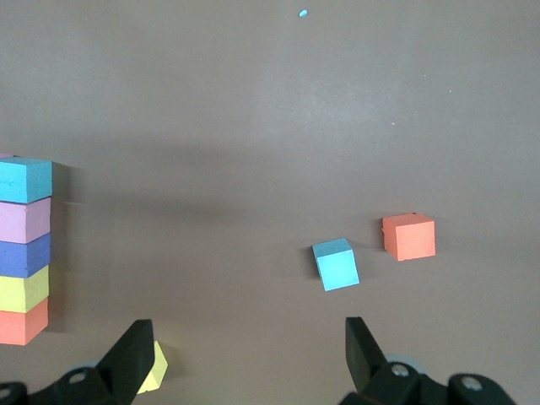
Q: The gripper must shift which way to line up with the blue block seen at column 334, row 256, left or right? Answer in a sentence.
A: In the photo, the blue block seen at column 334, row 256 is found to the right of the gripper.
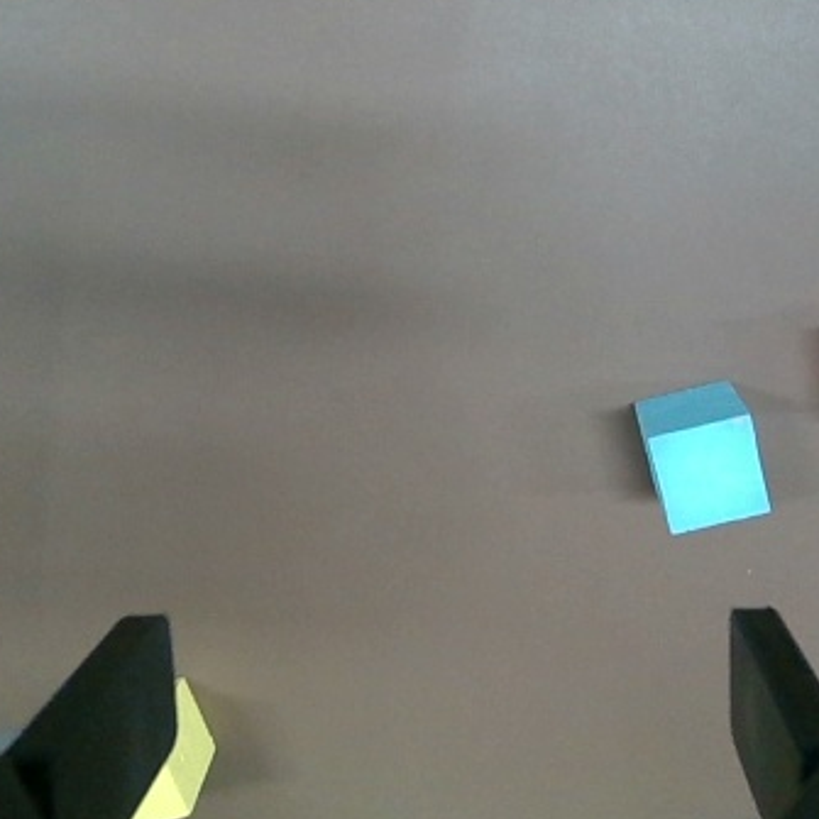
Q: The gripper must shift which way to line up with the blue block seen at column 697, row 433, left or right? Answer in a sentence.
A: In the photo, the blue block seen at column 697, row 433 is found to the right of the gripper.
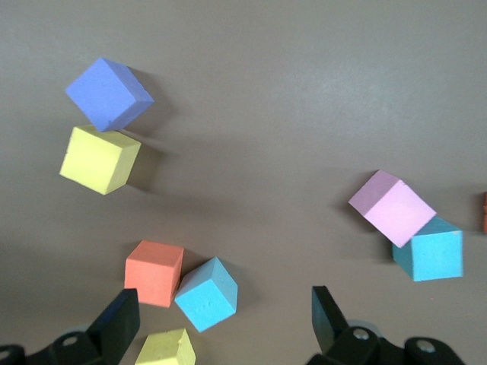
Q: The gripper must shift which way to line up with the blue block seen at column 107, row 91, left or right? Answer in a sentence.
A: In the photo, the blue block seen at column 107, row 91 is found to the left of the gripper.
